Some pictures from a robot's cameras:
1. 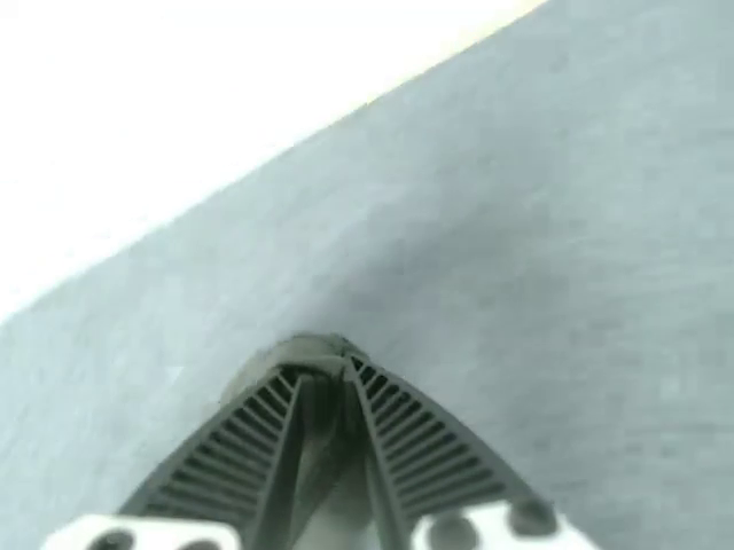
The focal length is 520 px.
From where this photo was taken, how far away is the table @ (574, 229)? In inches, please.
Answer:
12.7 inches
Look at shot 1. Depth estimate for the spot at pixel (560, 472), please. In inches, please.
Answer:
11.0 inches
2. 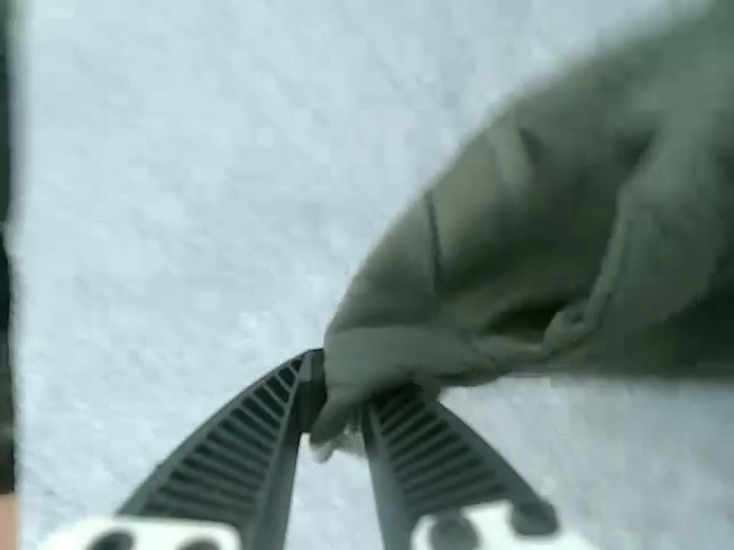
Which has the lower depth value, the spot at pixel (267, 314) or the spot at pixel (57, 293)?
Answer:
the spot at pixel (267, 314)
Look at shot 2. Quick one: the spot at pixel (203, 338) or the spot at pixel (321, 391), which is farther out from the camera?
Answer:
the spot at pixel (203, 338)
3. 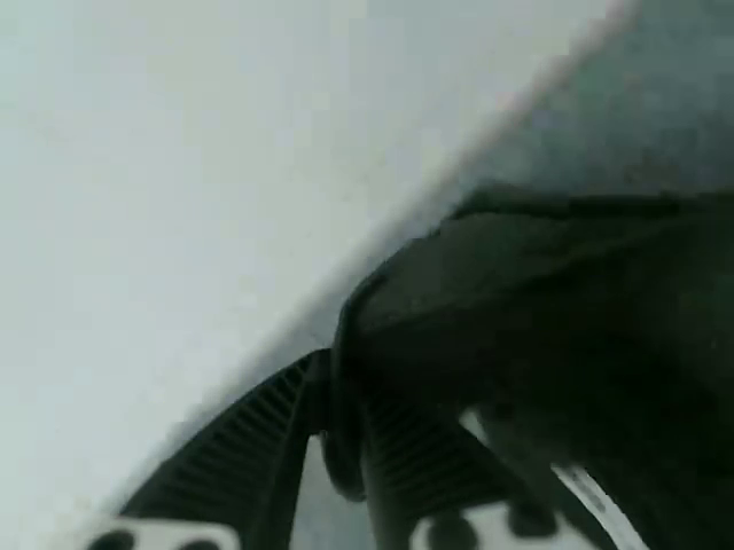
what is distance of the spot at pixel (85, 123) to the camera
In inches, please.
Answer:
9.4 inches
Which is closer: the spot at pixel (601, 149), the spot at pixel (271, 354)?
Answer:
the spot at pixel (601, 149)
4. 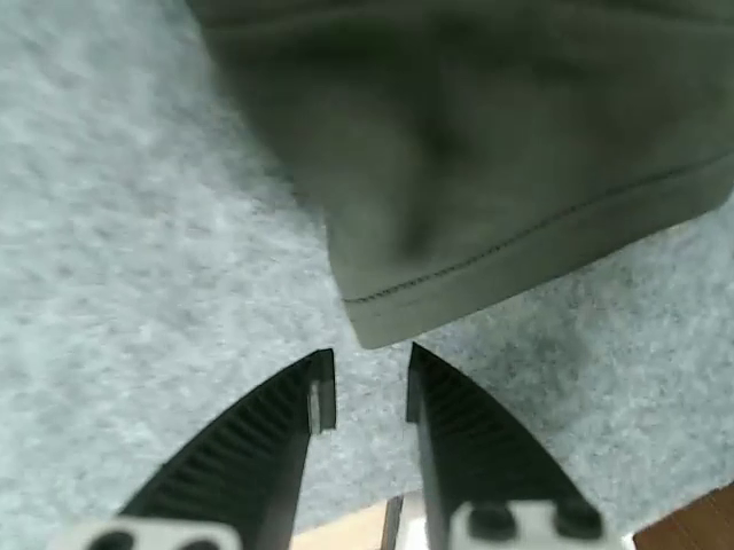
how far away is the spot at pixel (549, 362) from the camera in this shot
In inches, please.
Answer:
7.0 inches
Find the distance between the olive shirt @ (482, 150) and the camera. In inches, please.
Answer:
5.3 inches
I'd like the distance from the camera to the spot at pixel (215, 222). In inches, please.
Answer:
5.6 inches
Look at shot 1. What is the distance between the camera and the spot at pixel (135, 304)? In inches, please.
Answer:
14.9 inches
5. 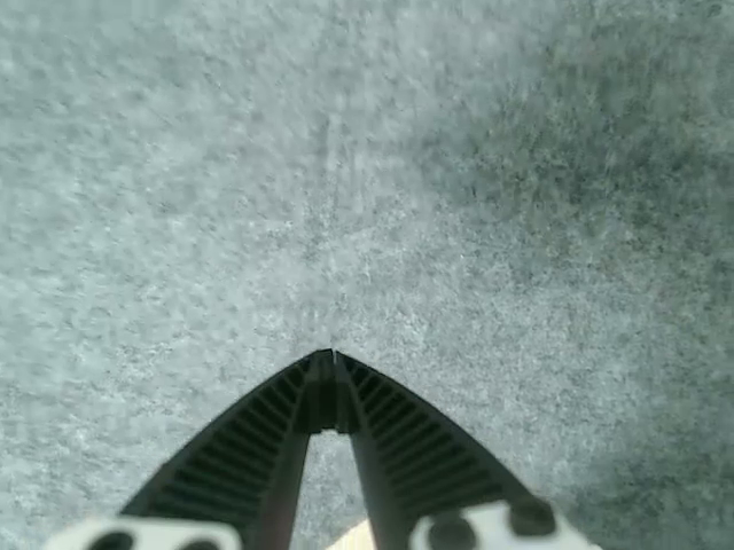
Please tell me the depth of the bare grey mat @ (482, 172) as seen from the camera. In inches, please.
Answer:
8.0 inches
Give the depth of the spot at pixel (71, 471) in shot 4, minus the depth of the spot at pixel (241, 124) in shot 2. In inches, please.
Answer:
-5.2 inches
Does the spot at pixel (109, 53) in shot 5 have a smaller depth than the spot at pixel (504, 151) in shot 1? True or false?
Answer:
true
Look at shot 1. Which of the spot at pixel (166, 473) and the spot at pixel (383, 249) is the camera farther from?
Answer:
the spot at pixel (383, 249)
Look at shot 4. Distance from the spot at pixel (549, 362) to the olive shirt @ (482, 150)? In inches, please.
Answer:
3.3 inches
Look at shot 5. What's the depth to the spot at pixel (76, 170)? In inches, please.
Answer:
8.8 inches
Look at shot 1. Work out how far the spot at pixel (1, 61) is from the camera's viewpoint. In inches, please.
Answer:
11.0 inches
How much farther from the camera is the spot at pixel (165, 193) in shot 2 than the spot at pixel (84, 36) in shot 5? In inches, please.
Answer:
5.4 inches
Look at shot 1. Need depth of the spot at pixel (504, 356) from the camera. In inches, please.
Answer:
12.0 inches
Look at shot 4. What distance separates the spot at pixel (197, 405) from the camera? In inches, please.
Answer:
6.7 inches
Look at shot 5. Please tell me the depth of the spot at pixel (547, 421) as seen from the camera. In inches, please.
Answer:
8.4 inches
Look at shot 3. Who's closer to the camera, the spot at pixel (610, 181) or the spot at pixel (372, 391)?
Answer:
the spot at pixel (372, 391)
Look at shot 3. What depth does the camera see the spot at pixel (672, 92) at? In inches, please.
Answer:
10.2 inches
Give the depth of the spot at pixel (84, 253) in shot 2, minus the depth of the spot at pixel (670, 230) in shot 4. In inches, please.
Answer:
9.5 inches
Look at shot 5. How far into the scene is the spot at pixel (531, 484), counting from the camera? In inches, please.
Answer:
8.5 inches
